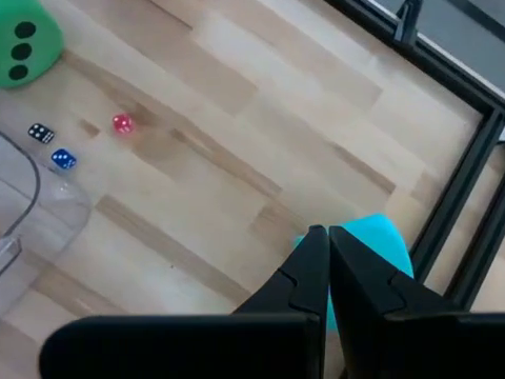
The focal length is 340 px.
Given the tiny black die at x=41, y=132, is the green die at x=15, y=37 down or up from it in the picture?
up
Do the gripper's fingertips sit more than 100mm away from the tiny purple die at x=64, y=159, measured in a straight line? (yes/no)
Yes.
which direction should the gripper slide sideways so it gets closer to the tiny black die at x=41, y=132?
left
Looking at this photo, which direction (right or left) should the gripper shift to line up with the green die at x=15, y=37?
left
